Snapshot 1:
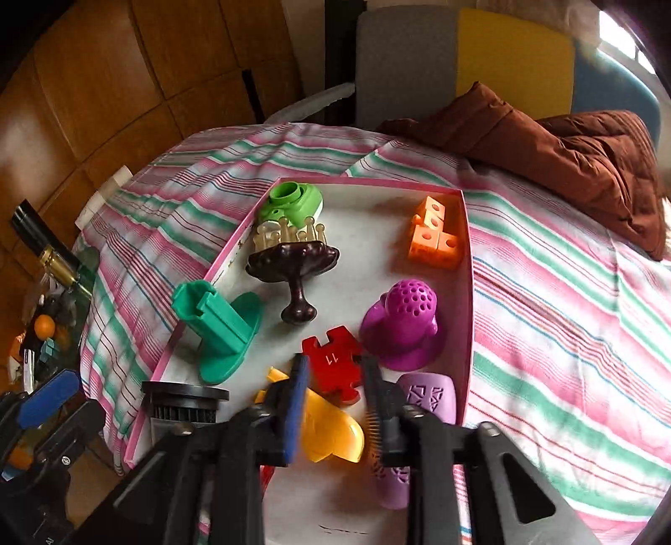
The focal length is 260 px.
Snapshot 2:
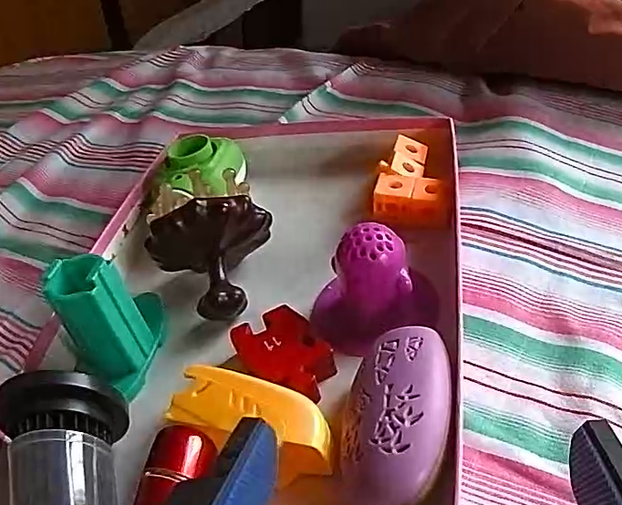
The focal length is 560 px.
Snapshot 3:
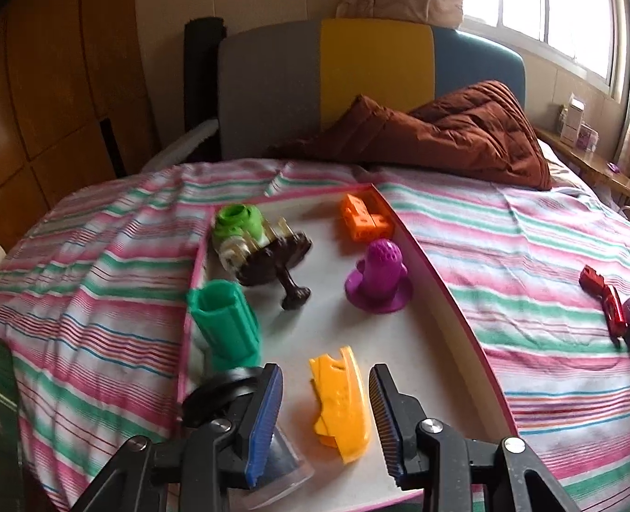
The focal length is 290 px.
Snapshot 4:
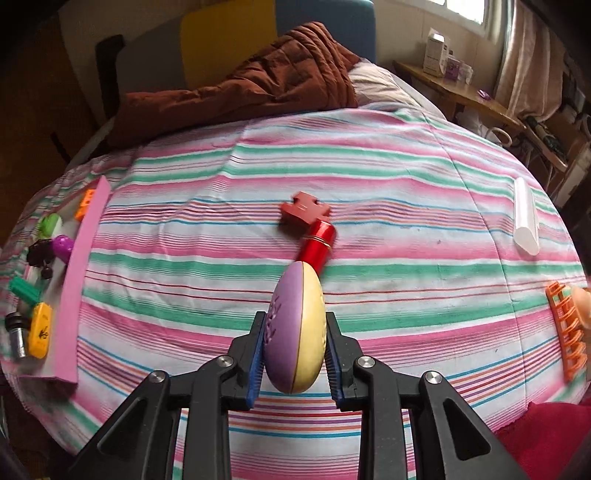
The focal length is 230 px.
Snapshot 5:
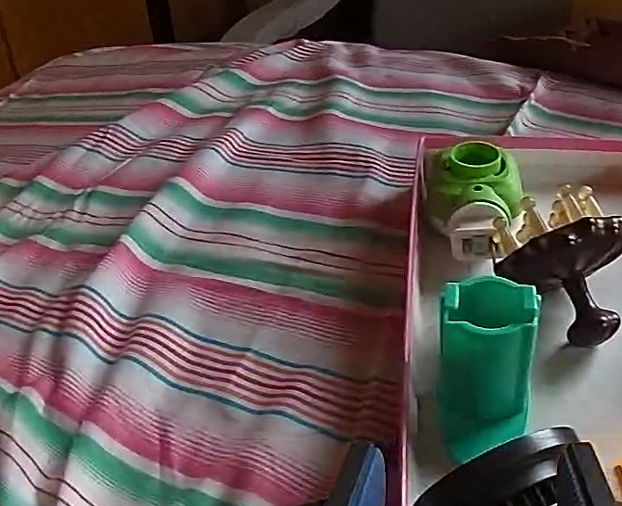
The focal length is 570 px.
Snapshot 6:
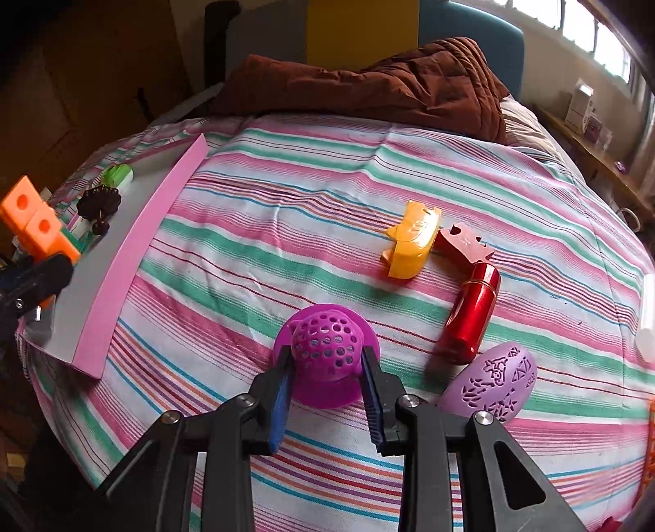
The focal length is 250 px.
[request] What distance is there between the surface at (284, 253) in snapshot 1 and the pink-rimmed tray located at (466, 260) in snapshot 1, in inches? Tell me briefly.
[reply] That's roughly 4.8 inches.
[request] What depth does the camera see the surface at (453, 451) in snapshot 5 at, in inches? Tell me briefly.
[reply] About 7.8 inches from the camera.
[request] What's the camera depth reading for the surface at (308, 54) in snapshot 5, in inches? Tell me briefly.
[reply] About 21.4 inches.
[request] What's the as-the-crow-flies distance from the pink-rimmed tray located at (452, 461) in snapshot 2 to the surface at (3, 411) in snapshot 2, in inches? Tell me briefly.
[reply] approx 6.5 inches
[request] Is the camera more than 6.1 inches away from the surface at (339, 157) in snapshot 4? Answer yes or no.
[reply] yes
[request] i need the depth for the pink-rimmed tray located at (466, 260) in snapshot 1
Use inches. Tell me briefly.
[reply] That's 6.4 inches.
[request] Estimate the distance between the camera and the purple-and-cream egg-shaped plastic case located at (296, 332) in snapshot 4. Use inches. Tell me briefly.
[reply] Its depth is about 3.3 inches.
